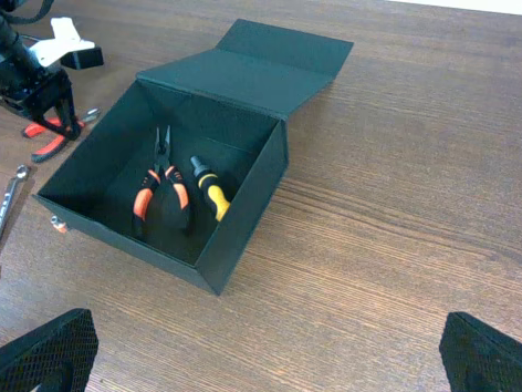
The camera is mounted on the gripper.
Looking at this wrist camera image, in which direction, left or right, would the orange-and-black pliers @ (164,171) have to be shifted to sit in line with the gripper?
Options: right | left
right
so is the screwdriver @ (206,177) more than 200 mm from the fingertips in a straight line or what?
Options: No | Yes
Yes
